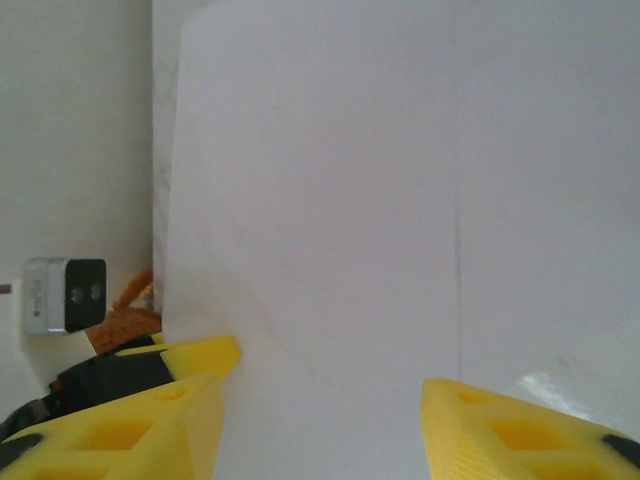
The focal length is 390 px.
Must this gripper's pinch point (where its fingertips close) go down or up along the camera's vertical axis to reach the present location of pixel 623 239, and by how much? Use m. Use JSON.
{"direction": "up", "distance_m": 0.037}

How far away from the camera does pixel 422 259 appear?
172 millimetres

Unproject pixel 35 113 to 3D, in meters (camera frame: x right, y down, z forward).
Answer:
(-0.304, -0.139, 0.417)

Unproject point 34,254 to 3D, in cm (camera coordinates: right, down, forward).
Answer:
(-35.0, 1.4, 47.8)

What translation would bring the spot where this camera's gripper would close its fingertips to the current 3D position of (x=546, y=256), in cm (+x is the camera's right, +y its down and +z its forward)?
(7.5, -3.2, 3.8)

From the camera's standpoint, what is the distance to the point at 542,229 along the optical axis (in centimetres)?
13.1

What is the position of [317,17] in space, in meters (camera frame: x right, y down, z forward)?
(-0.001, -0.118, 0.204)

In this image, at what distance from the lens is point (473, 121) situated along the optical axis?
14.5 centimetres

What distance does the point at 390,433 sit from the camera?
0.673ft

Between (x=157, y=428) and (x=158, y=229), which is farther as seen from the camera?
(x=158, y=229)

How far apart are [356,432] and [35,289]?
19.5 cm

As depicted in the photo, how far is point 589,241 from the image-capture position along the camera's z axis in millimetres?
120

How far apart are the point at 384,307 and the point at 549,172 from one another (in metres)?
0.10

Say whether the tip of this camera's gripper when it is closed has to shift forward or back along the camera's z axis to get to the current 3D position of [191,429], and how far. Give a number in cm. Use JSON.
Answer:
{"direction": "back", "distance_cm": 2.0}

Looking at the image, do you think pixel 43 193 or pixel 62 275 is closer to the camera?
pixel 62 275

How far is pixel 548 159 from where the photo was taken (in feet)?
0.41

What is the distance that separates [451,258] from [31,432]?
0.466ft

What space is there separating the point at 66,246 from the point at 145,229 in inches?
3.78

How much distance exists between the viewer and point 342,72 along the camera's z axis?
0.20m

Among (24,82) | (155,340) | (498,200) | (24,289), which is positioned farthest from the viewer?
(24,82)

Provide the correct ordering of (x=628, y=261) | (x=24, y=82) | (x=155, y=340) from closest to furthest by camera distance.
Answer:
(x=628, y=261), (x=155, y=340), (x=24, y=82)

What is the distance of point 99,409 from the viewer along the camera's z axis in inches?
2.84

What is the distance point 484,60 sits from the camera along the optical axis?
138 mm

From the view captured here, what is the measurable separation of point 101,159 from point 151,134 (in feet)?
0.22

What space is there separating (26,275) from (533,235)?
24.4 centimetres

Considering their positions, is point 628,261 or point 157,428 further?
point 628,261

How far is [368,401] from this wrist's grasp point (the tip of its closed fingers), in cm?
13.5
